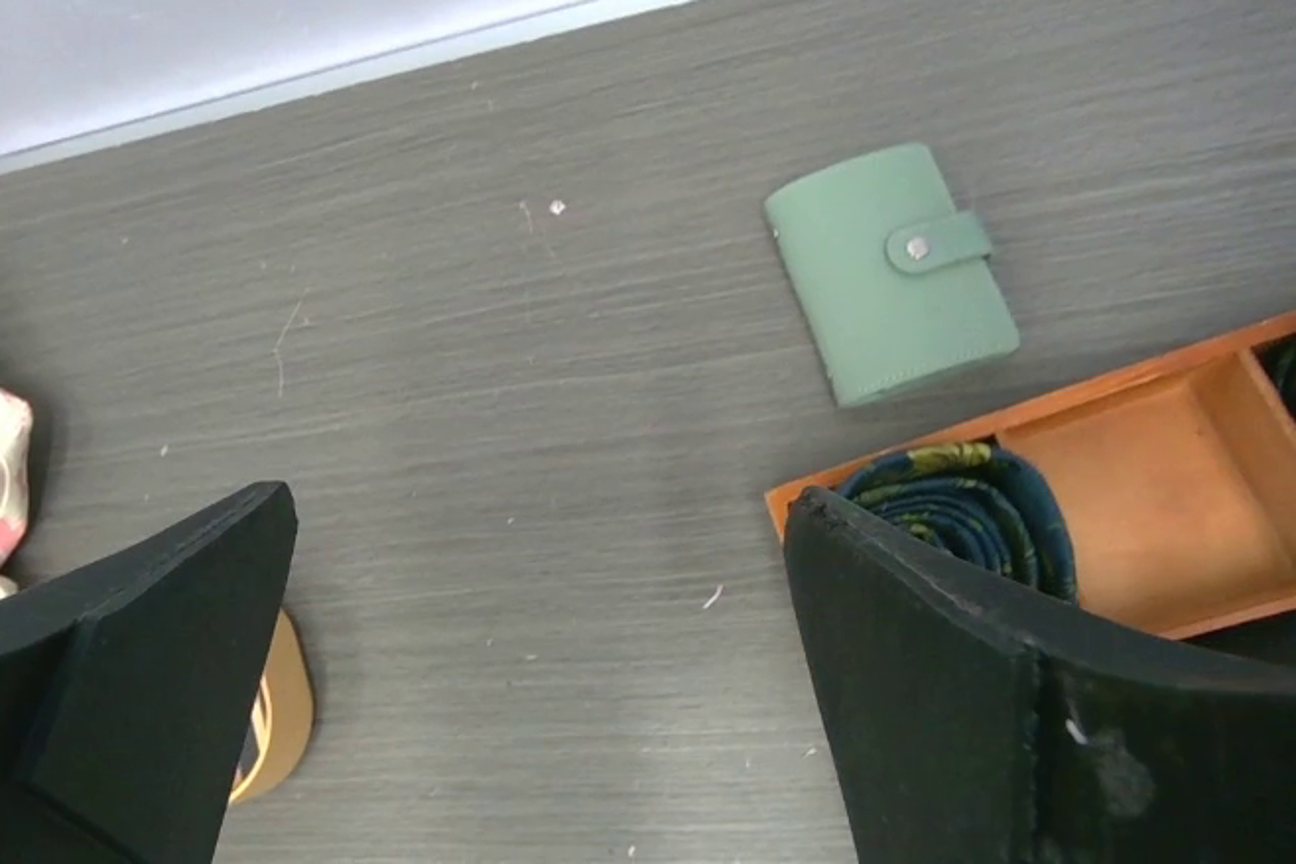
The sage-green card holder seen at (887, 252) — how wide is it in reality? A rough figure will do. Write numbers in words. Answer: Eight centimetres
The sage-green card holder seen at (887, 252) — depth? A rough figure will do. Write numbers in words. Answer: Thirty-six centimetres
